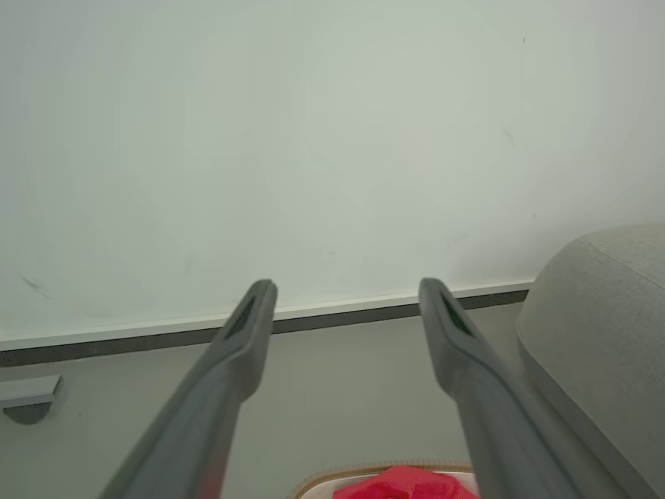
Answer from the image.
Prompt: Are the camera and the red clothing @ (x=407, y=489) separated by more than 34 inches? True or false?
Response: False

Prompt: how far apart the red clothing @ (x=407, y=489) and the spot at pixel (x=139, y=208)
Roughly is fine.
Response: About 22 inches

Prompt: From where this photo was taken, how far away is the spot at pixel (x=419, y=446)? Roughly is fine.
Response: About 22 inches

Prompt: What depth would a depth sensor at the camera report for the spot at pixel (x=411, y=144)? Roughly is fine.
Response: About 26 inches

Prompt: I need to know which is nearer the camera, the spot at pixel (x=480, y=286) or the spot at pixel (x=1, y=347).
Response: The spot at pixel (x=1, y=347)

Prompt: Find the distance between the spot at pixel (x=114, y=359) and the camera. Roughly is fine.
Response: About 28 inches

